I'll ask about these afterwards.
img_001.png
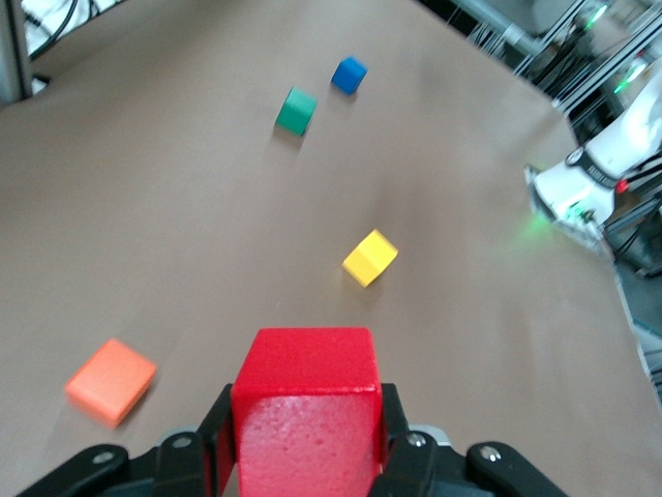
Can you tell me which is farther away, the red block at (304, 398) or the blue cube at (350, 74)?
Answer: The blue cube.
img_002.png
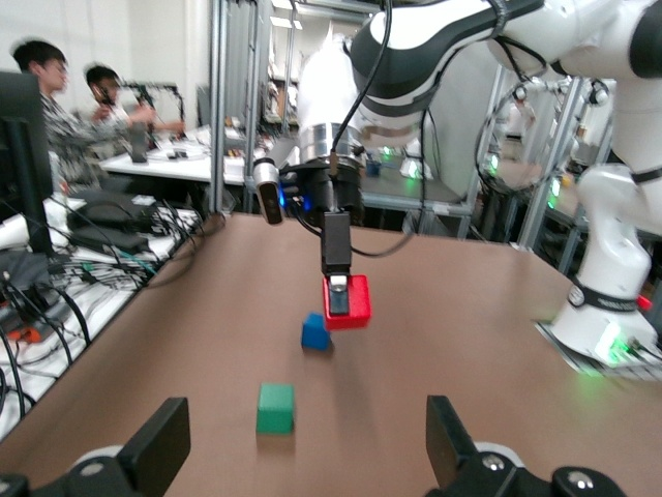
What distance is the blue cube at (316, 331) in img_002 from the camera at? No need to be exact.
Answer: 760 millimetres.
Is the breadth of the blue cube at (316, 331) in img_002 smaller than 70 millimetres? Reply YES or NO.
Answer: YES.
